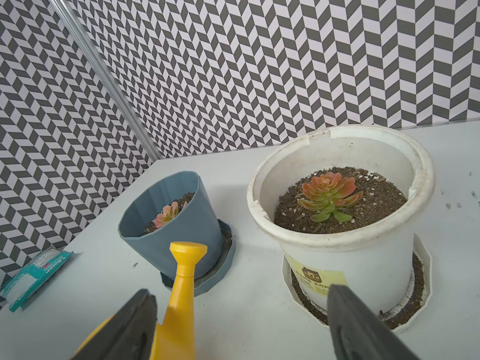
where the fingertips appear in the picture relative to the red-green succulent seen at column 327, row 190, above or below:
Below.
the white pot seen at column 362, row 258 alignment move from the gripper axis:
4.1 inches to the right, then 2.2 inches down.
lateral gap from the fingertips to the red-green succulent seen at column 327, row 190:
4.3 inches to the right.
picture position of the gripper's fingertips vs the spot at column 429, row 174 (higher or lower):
Lower.
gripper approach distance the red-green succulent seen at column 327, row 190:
5.9 inches.
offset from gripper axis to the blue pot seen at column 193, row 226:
1.8 inches to the left, then 5.1 inches down.
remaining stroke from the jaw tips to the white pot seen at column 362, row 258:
2.7 inches.
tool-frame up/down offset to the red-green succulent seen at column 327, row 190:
2.0 inches down.
